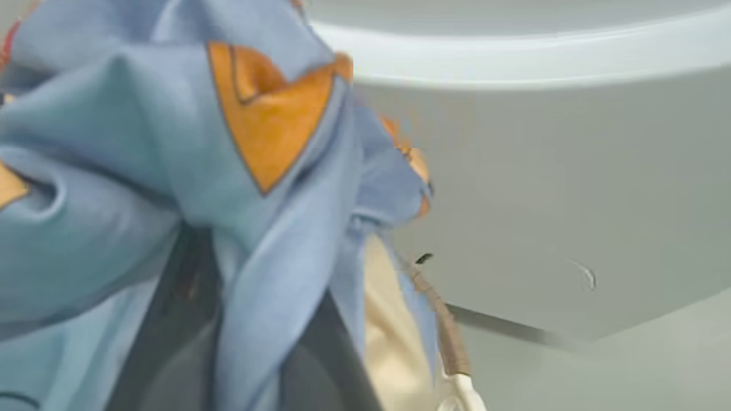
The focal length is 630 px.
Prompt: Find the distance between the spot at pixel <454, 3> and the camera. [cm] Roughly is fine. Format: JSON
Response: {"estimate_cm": 26}

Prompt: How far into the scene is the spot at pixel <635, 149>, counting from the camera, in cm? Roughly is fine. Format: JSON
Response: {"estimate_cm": 30}

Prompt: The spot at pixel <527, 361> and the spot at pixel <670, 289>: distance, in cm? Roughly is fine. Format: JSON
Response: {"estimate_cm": 18}

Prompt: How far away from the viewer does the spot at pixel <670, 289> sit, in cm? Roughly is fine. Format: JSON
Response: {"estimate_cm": 40}

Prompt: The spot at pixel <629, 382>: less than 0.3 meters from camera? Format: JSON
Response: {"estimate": false}

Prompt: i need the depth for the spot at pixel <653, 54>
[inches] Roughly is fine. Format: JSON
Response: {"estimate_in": 10}

